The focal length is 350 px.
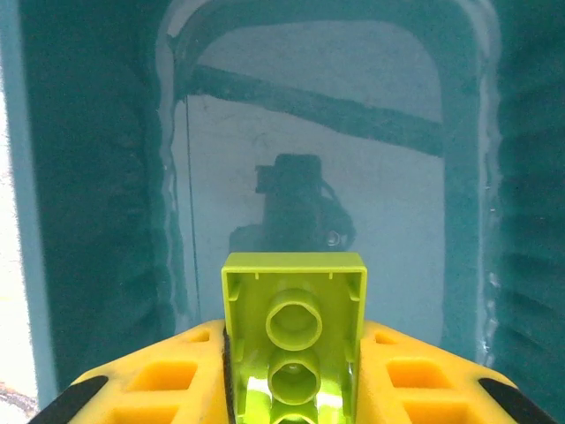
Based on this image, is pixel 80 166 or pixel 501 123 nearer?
pixel 80 166

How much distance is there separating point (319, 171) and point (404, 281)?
0.192 ft

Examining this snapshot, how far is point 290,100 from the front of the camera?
139 millimetres

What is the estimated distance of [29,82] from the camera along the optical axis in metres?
0.080

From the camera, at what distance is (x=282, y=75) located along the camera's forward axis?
13.8cm

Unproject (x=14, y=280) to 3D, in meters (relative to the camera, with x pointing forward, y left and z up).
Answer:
(0.150, 0.120, -0.030)

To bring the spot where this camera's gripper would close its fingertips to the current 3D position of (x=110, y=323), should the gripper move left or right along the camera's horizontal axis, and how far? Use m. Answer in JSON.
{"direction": "left", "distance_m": 0.057}

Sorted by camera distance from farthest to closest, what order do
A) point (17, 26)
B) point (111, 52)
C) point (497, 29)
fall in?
point (497, 29)
point (111, 52)
point (17, 26)

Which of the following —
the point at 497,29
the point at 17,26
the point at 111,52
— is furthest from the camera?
the point at 497,29

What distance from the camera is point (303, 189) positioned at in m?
0.143

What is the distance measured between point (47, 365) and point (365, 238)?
0.372 ft

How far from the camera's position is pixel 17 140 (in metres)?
0.080

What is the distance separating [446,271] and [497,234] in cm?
2.5

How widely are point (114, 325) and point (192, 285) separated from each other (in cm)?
3.9

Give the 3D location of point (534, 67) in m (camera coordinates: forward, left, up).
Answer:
(0.121, -0.087, 0.051)

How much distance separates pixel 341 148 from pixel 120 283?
96mm

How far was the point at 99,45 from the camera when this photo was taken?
0.103 m

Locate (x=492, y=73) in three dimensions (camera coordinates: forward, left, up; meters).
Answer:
(0.135, -0.081, 0.055)

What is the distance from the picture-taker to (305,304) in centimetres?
7.9

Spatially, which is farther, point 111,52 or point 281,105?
point 281,105

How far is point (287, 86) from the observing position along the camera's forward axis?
139mm

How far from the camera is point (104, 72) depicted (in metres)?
0.106

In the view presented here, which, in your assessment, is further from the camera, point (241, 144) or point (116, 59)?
point (241, 144)

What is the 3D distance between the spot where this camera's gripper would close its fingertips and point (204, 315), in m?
0.066

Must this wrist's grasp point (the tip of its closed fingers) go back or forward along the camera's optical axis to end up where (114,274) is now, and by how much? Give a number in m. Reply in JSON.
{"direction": "forward", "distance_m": 0.018}

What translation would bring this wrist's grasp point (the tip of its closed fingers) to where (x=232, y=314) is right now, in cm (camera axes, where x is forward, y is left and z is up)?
(-1.2, 1.4, 1.1)

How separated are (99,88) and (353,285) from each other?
0.094 m
